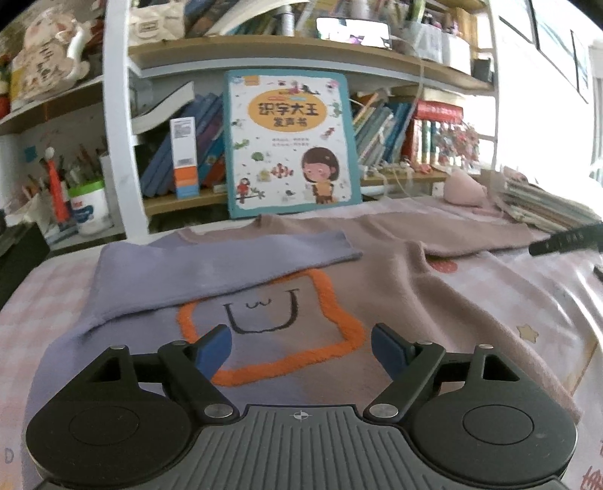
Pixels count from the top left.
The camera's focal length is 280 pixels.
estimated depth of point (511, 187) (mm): 474
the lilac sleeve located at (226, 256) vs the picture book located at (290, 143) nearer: lilac sleeve
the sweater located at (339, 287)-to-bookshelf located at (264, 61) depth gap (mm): 220
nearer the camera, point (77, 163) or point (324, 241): point (324, 241)
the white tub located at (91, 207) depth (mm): 418
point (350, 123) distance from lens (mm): 497
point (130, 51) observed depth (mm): 302
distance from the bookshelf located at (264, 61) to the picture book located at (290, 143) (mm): 219
